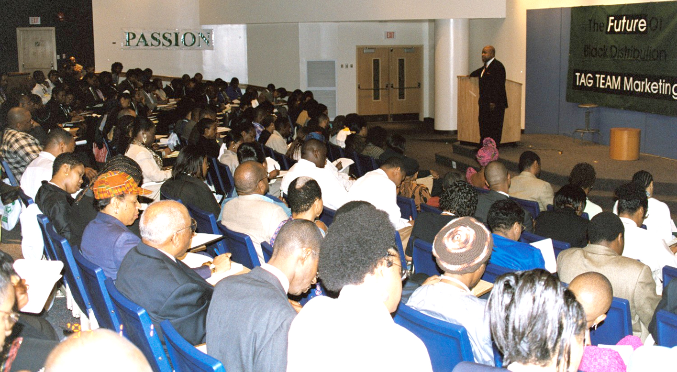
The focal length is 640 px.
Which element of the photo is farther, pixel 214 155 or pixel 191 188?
pixel 214 155

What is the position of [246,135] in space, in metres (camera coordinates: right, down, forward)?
(-1.11, -0.61, 7.75)

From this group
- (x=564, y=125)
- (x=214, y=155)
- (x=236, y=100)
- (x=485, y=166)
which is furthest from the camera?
(x=236, y=100)

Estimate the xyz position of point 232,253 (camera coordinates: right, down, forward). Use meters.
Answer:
(-0.68, 0.43, 4.12)

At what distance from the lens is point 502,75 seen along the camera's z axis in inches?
394

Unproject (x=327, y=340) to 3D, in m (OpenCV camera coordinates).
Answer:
(-0.03, 0.46, 1.91)

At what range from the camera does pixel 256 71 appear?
54.2 feet

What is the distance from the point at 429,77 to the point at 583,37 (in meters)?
5.69

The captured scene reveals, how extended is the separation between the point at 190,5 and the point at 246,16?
221cm

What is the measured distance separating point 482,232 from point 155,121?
9077mm

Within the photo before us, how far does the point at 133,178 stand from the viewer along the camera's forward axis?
4199 mm

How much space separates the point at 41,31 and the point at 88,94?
6.66m

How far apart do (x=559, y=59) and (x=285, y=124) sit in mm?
5839

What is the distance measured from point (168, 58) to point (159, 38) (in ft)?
1.78

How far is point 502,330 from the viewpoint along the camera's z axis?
6.28 feet

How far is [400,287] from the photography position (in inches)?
85.4

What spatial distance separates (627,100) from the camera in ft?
33.7

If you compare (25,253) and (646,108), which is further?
(646,108)

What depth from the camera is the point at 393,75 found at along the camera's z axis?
640 inches

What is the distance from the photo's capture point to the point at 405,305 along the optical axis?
265 centimetres

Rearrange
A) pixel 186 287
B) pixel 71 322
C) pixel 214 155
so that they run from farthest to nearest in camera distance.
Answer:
pixel 214 155
pixel 71 322
pixel 186 287

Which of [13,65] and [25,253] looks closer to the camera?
[25,253]

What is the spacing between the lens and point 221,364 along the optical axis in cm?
205
